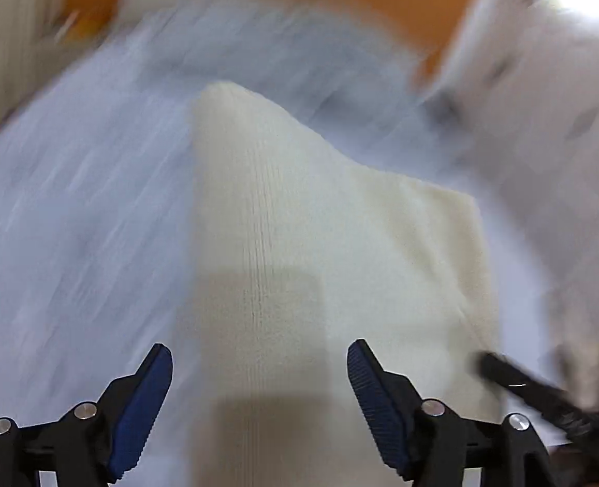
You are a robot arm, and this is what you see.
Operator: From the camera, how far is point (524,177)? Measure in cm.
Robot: approximately 164.8 cm
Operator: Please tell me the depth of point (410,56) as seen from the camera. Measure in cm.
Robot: approximately 179.3 cm
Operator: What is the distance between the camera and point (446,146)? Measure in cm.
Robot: approximately 129.5 cm
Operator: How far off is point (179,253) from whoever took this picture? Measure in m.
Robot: approximately 0.417 m
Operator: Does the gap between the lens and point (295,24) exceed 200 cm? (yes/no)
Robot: no
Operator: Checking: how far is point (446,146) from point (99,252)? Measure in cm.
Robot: approximately 139.4 cm
